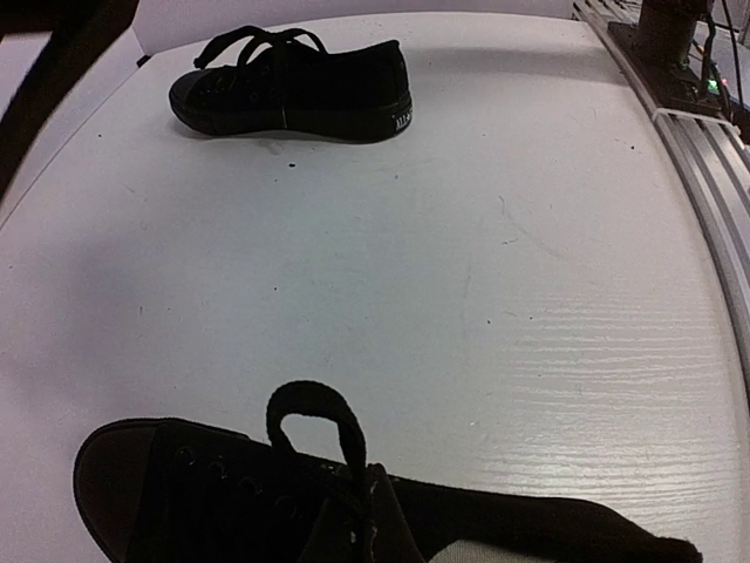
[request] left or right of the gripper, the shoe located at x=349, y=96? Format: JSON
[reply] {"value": "left"}
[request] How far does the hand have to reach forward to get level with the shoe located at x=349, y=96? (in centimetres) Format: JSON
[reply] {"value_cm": 24.1}
